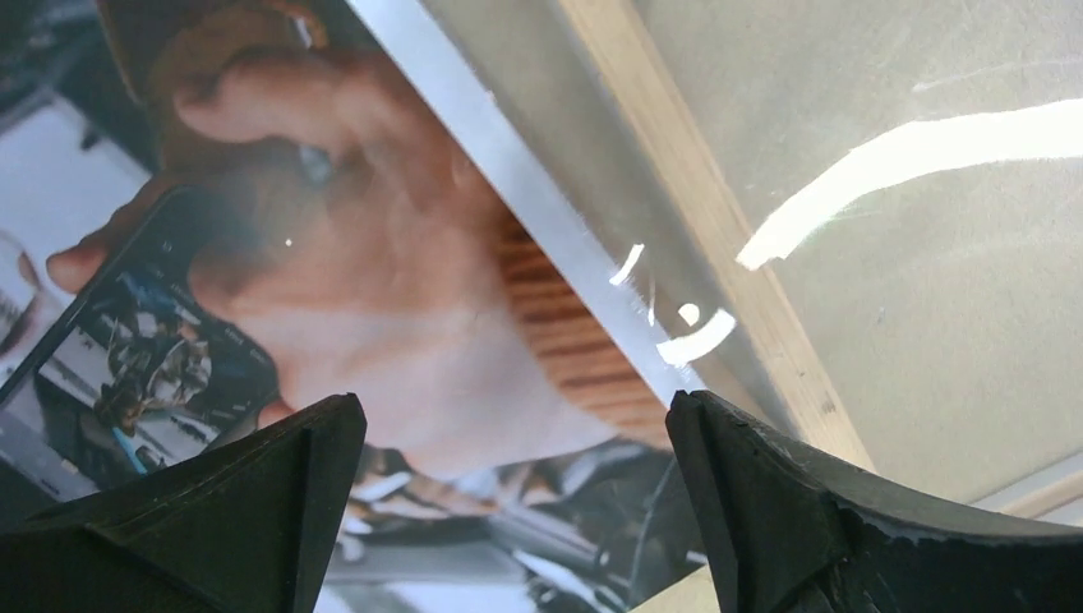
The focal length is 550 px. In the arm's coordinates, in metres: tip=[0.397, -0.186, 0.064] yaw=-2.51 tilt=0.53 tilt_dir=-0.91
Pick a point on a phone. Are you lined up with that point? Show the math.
Phone: pixel (144, 383)
Spot straight below the gripper: (528, 347)
Error right in the picture ≈ -0.135 m
Error up in the picture ≈ -0.014 m
Picture right, in the arm's axes = (cos(yaw), sin(yaw)) = (cos(-2.51), sin(-2.51)) = (-0.807, -0.590)
Picture up, in the arm's axes = (-sin(yaw), cos(yaw)) = (0.590, -0.807)
Move = error right × picture right + error up × picture up = -0.135 × (-0.807, -0.590) + (-0.014) × (0.590, -0.807) = (0.101, 0.091) m
New position = tip + move = (0.397, -0.186) + (0.101, 0.091) = (0.498, -0.095) m
Length of the move = √(0.101² + 0.091²) = 0.136 m
Lined up (within 0.02 m)? 0.136 ≥ 0.02, so no
